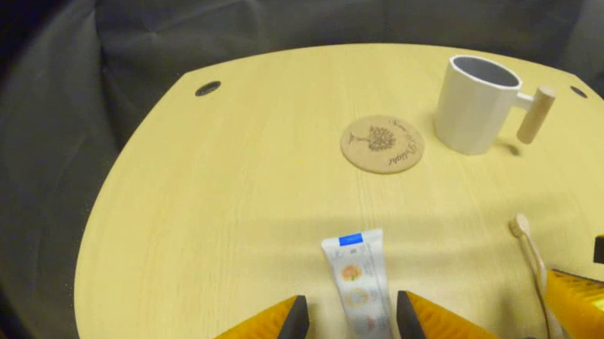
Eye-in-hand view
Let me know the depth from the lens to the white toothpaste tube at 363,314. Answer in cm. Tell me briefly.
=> The white toothpaste tube at 363,314 sits about 14.1 cm away.
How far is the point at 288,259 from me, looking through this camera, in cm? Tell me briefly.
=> Looks like 19.7 cm.
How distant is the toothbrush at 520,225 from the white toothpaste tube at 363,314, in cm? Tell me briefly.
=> ~16.9 cm
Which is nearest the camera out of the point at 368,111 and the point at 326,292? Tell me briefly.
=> Pretty sure it's the point at 326,292.
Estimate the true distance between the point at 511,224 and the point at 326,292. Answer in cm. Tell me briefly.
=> It's about 18.7 cm.
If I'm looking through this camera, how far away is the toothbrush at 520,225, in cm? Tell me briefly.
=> The toothbrush at 520,225 sits about 15.1 cm away.
